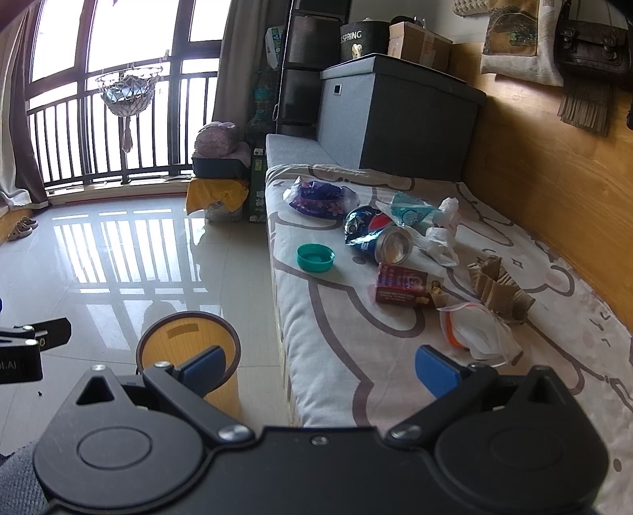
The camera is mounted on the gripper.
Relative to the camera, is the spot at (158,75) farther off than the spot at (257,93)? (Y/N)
N
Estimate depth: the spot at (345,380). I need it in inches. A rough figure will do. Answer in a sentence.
Looking through the camera, the spot at (345,380) is about 10 inches away.
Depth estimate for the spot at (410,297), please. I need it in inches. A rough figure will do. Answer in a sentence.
Seen from the camera, the spot at (410,297) lies at a depth of 13 inches.
